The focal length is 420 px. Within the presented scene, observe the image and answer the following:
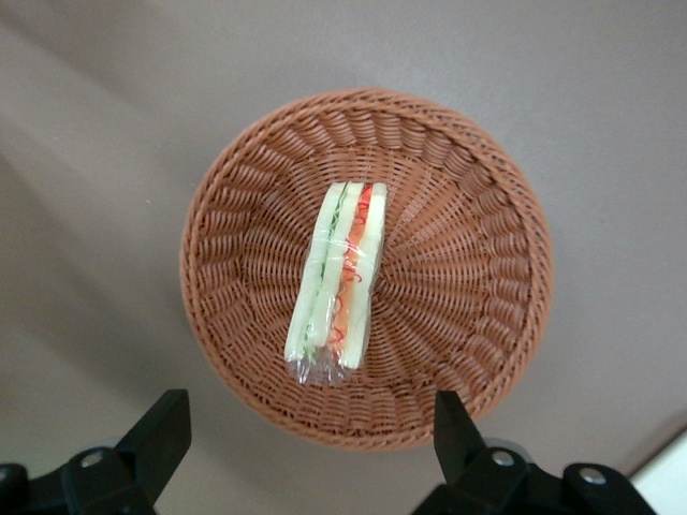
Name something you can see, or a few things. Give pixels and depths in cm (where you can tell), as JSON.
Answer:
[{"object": "round reddish-brown wicker basket", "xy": [483, 203], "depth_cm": 32.6}, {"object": "clear-wrapped triangular sandwich", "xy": [338, 281]}]

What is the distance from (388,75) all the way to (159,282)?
28.5cm

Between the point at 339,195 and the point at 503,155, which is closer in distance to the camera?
the point at 503,155

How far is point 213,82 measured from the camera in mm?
358

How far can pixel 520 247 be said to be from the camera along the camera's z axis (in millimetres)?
311

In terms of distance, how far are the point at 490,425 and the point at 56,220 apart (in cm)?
46.4

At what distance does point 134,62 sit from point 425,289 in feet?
1.05

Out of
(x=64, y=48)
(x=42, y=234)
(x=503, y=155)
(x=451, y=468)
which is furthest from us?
(x=42, y=234)

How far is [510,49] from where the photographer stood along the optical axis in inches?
12.82

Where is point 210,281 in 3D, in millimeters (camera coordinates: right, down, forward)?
(-116, 16, 355)

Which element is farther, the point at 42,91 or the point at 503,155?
the point at 42,91

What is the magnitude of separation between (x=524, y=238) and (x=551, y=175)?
0.249ft

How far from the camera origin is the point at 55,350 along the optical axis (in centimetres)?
43.5

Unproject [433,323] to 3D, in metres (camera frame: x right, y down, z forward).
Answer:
(0.075, 0.052, 0.362)

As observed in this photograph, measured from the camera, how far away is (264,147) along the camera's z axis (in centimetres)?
31.9

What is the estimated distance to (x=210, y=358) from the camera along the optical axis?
1.165 ft

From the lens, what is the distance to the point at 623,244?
0.35 m

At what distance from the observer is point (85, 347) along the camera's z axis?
431 millimetres
